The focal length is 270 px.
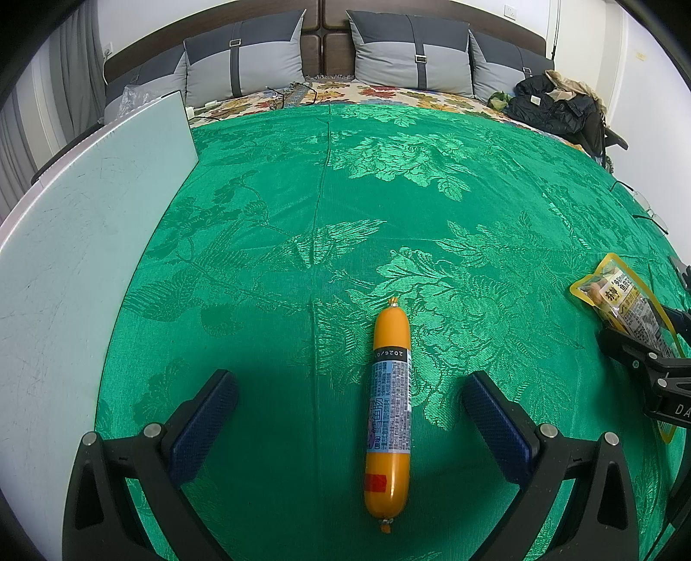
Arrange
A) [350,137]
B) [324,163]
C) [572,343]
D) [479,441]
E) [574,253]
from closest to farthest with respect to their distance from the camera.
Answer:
[479,441] < [572,343] < [574,253] < [324,163] < [350,137]

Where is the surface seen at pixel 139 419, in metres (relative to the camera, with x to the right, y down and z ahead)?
(-0.108, 0.063, 0.095)

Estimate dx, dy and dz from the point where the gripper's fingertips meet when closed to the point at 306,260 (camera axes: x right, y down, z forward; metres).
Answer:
(-0.025, -0.056, 0.026)

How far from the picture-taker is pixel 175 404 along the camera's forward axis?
10.2 cm

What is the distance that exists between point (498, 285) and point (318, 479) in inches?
5.65

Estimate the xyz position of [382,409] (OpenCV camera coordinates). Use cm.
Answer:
(1.2, 4.2, 9.2)

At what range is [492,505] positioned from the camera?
0.08m

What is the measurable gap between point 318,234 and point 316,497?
0.15 meters

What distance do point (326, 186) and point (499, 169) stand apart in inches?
7.99

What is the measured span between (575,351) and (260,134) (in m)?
0.40

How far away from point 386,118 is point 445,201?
22.7 cm

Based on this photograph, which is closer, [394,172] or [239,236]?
[239,236]

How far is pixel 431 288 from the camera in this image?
144 mm

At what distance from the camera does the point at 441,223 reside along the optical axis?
7.01 inches

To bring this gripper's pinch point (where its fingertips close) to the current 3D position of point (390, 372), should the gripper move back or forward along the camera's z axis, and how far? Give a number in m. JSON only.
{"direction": "back", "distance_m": 0.030}

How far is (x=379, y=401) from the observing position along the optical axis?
9.5 cm

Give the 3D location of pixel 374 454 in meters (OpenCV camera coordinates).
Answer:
(0.009, 0.057, 0.083)

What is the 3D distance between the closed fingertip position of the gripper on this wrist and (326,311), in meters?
0.03

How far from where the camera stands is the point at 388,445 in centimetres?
8.4

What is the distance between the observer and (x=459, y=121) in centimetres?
35.2

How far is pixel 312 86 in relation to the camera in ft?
2.75

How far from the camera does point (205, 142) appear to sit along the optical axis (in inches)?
11.90

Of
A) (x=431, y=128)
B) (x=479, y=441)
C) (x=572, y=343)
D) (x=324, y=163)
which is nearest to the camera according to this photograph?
(x=479, y=441)

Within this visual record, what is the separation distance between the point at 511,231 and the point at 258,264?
0.19 metres

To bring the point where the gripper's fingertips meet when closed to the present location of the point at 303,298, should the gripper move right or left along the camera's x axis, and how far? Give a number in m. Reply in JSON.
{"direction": "left", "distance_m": 0.024}

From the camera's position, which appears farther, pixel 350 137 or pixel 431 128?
pixel 431 128

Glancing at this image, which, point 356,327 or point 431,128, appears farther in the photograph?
point 431,128
